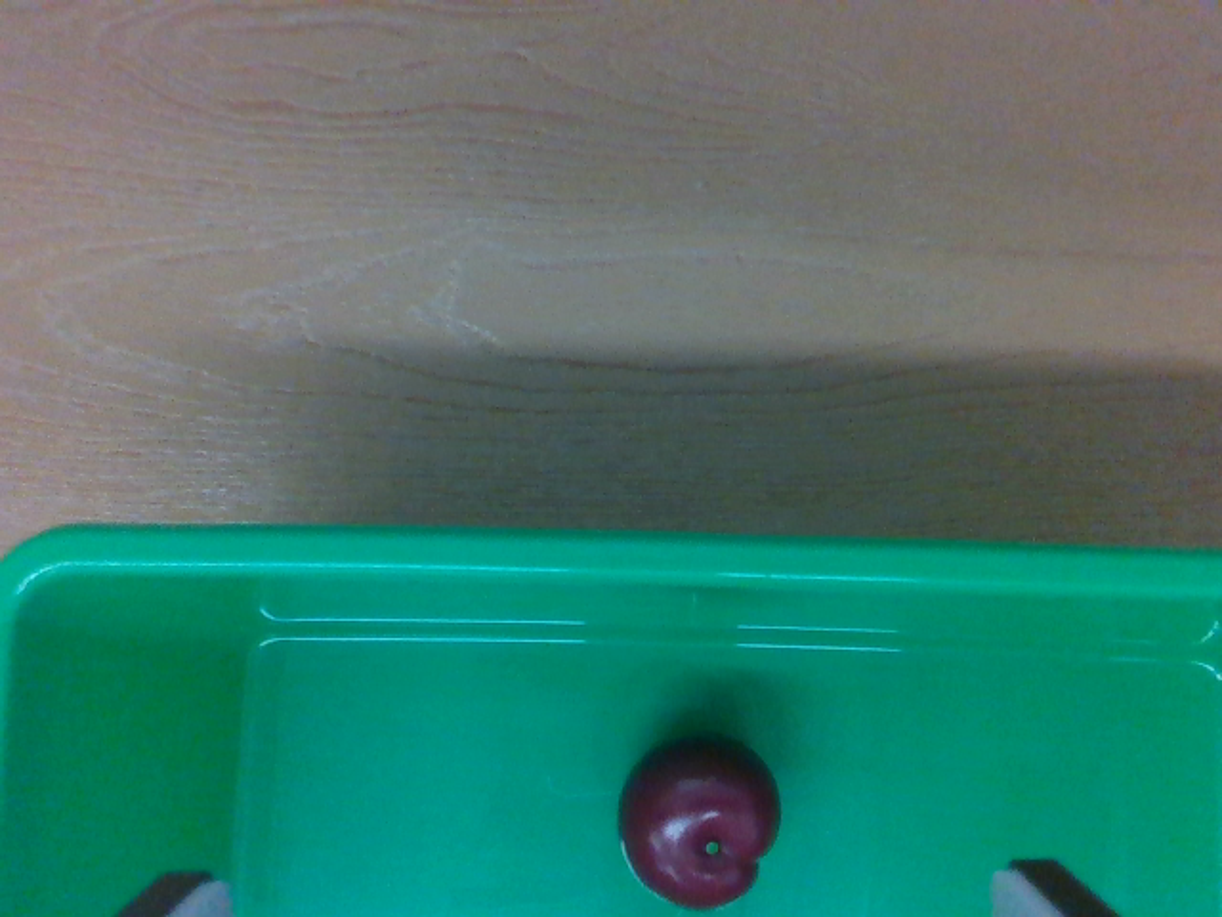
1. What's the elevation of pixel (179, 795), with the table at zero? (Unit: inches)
~1.8 in
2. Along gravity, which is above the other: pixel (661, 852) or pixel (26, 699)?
pixel (26, 699)
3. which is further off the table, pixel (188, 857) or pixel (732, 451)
pixel (188, 857)
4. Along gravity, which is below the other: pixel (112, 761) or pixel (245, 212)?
pixel (245, 212)
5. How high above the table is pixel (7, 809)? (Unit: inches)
~5.0 in
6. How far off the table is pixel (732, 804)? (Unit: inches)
~2.0 in
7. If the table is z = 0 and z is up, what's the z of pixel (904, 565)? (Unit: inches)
~5.0 in
